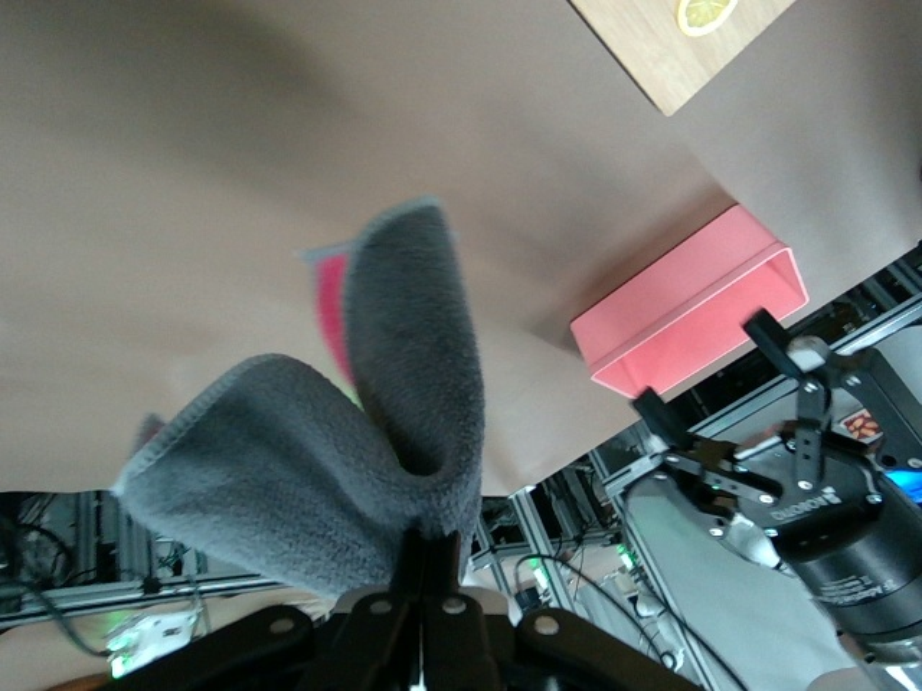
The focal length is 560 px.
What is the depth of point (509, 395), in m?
1.048
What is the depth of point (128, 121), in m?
0.414
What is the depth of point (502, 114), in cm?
52.2
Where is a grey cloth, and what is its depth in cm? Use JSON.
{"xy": [293, 485], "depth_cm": 16.8}
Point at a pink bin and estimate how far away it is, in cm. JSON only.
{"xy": [667, 344], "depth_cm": 96.0}
